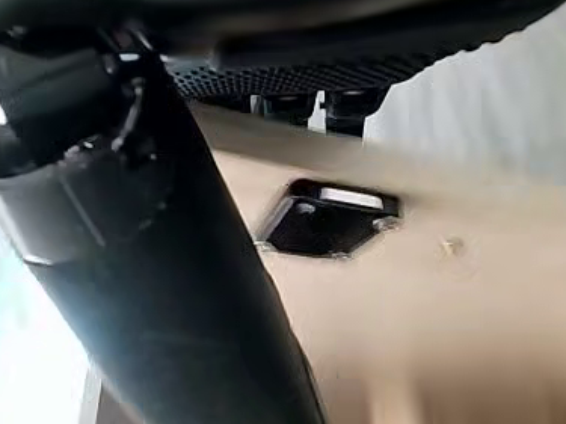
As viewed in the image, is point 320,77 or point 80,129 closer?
point 80,129

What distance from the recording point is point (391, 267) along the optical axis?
0.498ft

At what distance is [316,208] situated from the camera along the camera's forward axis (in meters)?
0.125

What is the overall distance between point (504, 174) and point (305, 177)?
6.2 cm

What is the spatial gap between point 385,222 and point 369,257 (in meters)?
0.020

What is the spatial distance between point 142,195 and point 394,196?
0.087 metres

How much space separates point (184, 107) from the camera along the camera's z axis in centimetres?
6.1

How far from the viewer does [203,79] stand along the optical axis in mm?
78

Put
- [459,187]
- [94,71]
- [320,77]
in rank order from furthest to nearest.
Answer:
1. [459,187]
2. [320,77]
3. [94,71]

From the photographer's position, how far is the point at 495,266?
0.500 ft

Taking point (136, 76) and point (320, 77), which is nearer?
point (136, 76)

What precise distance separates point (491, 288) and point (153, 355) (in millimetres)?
135

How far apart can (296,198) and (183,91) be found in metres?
0.044

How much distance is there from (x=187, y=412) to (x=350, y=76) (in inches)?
2.25

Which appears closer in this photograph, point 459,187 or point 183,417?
point 183,417

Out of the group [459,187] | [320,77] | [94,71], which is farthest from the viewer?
[459,187]

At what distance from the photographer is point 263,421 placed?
0.069m

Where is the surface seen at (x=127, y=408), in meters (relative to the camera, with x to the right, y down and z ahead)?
(-0.024, 0.031, 0.068)

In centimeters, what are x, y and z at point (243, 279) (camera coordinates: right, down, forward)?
(-0.5, 1.0, 6.3)

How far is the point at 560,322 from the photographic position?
0.597 feet

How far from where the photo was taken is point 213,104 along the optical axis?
0.381ft

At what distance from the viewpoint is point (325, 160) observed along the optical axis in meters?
0.122

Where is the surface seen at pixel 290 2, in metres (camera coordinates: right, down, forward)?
(0.001, -0.023, 0.050)
